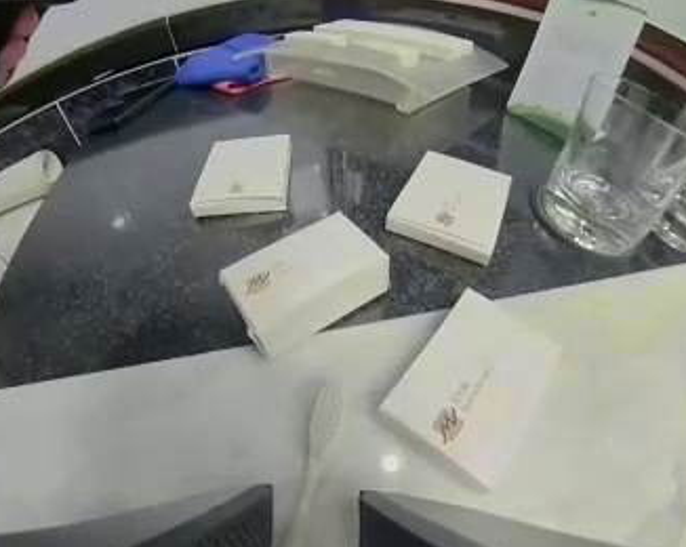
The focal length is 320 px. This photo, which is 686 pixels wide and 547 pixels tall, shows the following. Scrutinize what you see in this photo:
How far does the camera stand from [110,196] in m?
0.23

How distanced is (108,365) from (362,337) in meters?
0.13

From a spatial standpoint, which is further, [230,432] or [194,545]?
[230,432]

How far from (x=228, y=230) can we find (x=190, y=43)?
0.45 meters

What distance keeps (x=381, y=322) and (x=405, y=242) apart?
0.186 feet

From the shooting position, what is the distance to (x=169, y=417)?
0.388 feet

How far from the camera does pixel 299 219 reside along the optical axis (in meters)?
0.20

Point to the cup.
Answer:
(609,171)

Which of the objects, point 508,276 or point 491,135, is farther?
point 491,135

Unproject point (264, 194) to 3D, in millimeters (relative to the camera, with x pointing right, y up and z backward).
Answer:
(-49, 51, -197)

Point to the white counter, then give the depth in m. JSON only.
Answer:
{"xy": [99, 434], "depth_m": 0.111}

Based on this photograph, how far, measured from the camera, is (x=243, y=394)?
0.13 meters

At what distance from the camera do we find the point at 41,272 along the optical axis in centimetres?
18.0

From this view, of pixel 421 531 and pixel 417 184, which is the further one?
pixel 417 184

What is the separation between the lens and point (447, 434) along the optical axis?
0.10 m

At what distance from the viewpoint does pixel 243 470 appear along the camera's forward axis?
106 mm

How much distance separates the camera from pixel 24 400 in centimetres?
11.8

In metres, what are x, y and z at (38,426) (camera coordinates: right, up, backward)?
(-0.159, -0.074, -0.110)

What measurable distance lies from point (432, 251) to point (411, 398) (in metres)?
0.10

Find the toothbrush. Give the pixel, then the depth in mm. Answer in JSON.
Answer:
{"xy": [323, 419], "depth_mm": 120}
